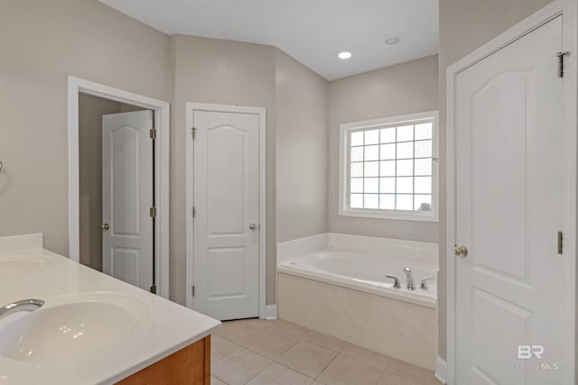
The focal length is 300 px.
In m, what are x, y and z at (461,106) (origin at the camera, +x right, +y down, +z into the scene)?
(1.04, -0.52, 1.83)

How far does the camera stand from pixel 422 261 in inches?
124

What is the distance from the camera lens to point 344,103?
375 centimetres

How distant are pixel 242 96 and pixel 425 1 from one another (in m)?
1.69

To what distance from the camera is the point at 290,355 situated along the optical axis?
2297 mm

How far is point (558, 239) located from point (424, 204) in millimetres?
2053

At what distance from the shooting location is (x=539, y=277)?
1347 millimetres

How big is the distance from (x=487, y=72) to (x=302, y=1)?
1.44 meters

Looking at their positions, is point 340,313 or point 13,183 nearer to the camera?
point 13,183

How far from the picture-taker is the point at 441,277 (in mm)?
2018

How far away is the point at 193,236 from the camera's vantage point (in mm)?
2799

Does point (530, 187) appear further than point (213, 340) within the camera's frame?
No

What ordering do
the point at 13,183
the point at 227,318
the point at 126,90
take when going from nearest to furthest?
the point at 13,183, the point at 126,90, the point at 227,318

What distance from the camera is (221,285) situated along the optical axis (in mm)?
2889

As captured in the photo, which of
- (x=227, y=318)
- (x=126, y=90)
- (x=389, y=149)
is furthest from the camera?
(x=389, y=149)

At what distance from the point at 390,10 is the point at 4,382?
2902 mm

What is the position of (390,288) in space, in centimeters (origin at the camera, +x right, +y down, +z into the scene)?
(79, 74, 235)

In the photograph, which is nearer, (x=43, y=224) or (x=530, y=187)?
(x=530, y=187)

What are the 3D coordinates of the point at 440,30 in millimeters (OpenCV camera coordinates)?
(1006, -1082, 2016)

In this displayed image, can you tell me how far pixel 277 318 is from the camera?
2959 mm

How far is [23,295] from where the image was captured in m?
1.07

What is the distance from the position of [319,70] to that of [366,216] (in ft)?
5.96

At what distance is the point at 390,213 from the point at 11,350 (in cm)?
323
